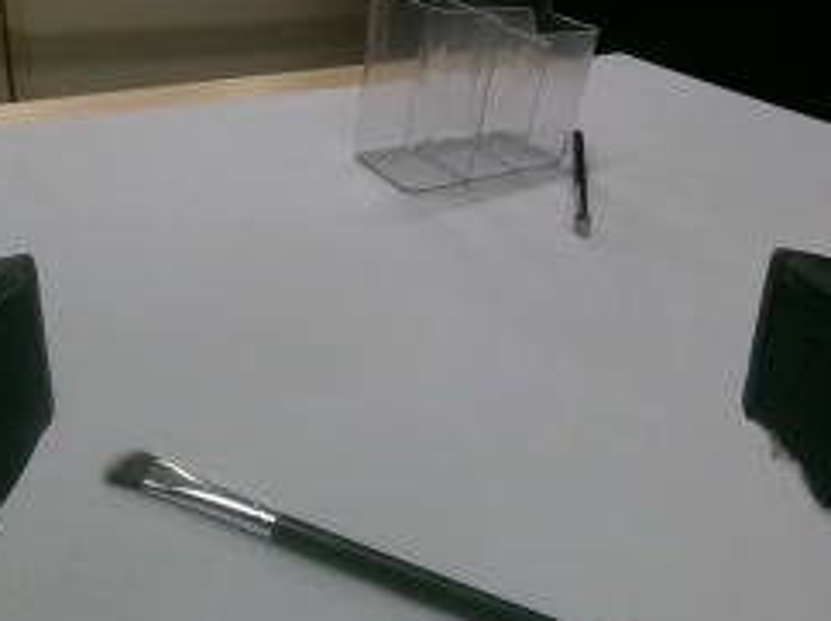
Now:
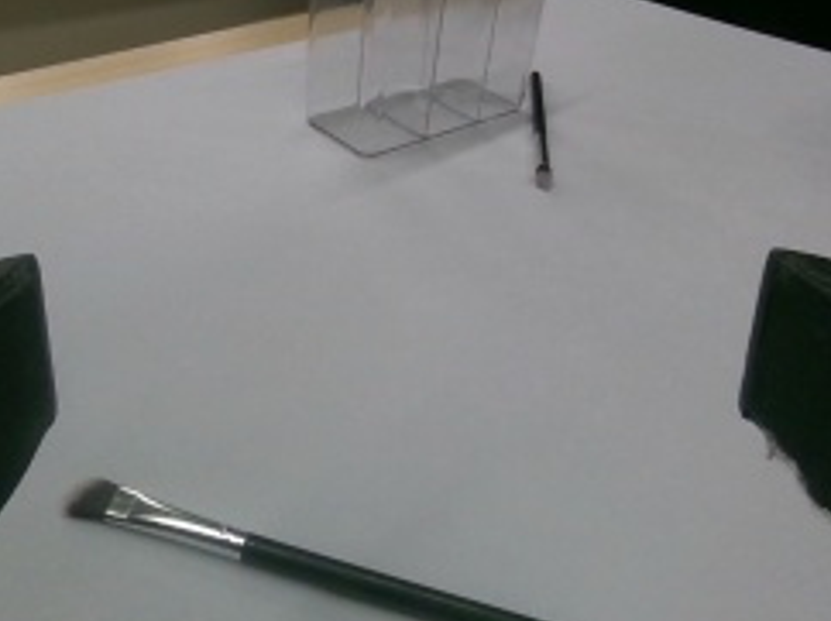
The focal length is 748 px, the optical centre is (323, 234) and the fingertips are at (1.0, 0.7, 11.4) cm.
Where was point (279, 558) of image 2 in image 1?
[307, 538]
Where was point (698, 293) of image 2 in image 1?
[728, 340]
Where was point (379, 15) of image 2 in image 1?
[431, 69]
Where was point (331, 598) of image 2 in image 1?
[353, 581]
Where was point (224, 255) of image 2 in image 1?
[266, 267]
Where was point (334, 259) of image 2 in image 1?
[373, 280]
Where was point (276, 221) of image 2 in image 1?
[319, 242]
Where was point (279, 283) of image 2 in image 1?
[319, 296]
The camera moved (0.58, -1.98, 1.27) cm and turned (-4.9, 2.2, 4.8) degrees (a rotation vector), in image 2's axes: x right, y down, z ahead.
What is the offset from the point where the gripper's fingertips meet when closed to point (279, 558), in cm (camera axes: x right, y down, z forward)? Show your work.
Same point in image 1: (307, 538)
Lens distortion: small
With the camera's turn undone = (307, 538) rotated by (4.9, -2.2, -4.8) degrees = (301, 468)
Parallax in y = 468 - 558 = -90 px
Pixels from centre = 468 - 234 = 234 px
Depth = (focal length * move down - pixels from centre * move ahead) / parallax = (748 * (-1.98) - 234 * 1.27) / (-90) = (-1481.04 - 297.18) / (-90) = -1778.22 / (-90) = 19.8 cm
Right of the camera = (x - centre x) * depth / focal length = (279 - 323) * 19.8 / 748 = -1.2 cm
Down from the camera = (y - centre y) * depth / focal length = (558 - 234) * 19.8 / 748 = 8.6 cm
From the fingertips = (right, down, depth) - fingertips = (-1.2, 8.6, 19.8) - (1.0, 0.7, 11.4) = (-2.2, 7.9, 8.4) cm
If I closed now, would that point be between the fingertips? no
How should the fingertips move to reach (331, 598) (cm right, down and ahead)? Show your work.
Same point in image 1: (353, 581)
Lens distortion: small
With the camera's turn undone = (353, 581) rotated by (4.9, -2.2, -4.8) degrees = (349, 503)
Parallax in y = 503 - 598 = -95 px
Pixels from centre = 503 - 234 = 269 px
Depth = (focal length * move down - pixels from centre * move ahead) / parallax = (748 * (-1.98) - 269 * 1.27) / (-95) = (-1481.04 - 341.63) / (-95) = -1822.67 / (-95) = 19.2 cm
Right of the camera = (x - centre x) * depth / focal length = (331 - 323) * 19.2 / 748 = 0.2 cm
Down from the camera = (y - centre y) * depth / focal length = (598 - 234) * 19.2 / 748 = 9.3 cm
From the fingertips = (right, down, depth) - fingertips = (0.2, 9.3, 19.2) - (1.0, 0.7, 11.4) = (-0.8, 8.6, 7.8) cm
If I closed now, would that point be between the fingertips? no
